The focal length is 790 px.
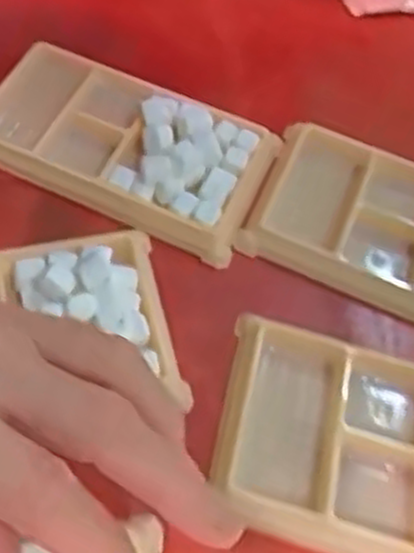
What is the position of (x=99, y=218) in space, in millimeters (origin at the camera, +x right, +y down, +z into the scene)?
(-48, -26, 351)

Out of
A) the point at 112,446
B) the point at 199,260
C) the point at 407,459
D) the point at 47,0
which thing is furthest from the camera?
the point at 47,0

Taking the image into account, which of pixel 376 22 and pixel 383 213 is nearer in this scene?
pixel 383 213

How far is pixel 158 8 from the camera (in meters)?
0.425

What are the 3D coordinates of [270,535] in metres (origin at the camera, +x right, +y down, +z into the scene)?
(0.020, 0.086, 0.289)

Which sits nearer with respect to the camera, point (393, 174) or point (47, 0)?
point (393, 174)

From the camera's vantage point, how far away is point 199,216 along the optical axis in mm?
342

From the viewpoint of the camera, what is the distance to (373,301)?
34.0 centimetres

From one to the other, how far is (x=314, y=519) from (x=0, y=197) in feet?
0.607

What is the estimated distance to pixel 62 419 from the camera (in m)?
0.216

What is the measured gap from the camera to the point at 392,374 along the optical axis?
31.9cm

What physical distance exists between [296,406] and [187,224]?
84 millimetres

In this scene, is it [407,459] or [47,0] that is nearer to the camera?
[407,459]

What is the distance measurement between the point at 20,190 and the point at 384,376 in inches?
6.84

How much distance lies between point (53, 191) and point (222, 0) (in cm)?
15.5

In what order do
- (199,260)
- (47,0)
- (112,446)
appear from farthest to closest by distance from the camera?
(47,0) > (199,260) > (112,446)

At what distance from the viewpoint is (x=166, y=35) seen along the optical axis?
0.420 meters

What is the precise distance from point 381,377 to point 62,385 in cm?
14.8

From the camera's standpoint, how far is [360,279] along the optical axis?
0.337 m

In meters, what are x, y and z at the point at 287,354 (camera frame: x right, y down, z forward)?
(0.031, 0.029, 0.321)

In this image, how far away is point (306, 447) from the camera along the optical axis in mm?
321

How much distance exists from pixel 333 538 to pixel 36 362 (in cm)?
12.5

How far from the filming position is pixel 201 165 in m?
0.356
